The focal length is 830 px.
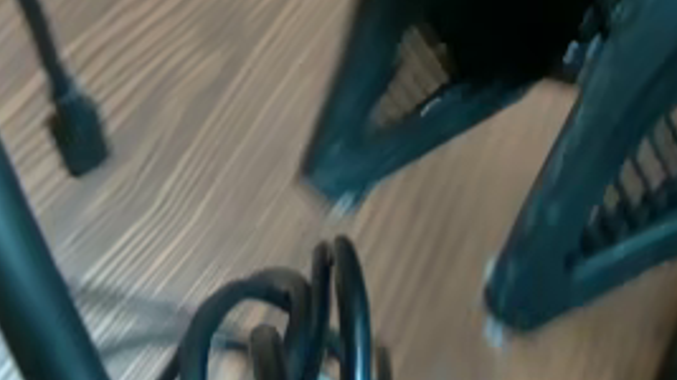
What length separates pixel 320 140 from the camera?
21.9 centimetres

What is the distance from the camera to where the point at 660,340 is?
461 mm

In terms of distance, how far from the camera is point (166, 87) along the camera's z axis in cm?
45.1

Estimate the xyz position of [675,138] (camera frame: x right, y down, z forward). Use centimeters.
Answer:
(6.6, -1.0, 16.8)

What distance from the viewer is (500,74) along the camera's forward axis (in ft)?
0.79

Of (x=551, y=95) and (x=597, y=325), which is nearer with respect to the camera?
(x=597, y=325)

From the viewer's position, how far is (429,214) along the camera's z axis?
0.46m

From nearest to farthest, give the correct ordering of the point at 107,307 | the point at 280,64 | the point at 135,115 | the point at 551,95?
the point at 107,307, the point at 135,115, the point at 280,64, the point at 551,95

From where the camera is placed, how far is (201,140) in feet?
1.45

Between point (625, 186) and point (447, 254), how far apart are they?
0.29m

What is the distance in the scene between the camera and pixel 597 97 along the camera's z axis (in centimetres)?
15.2

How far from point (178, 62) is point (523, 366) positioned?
248 mm

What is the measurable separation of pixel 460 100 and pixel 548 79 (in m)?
0.03

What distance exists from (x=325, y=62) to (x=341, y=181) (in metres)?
0.28

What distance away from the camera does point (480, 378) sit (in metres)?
0.41

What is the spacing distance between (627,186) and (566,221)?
0.02 m

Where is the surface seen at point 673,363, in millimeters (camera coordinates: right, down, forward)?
(177, 92, 436)

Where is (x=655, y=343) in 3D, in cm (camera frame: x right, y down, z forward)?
(17.6, 8.6, 45.9)

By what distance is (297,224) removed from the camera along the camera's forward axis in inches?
16.95

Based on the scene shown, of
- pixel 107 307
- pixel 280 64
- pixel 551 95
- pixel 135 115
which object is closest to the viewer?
pixel 107 307

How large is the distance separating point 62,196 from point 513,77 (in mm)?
245

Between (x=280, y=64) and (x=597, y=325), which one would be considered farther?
(x=280, y=64)
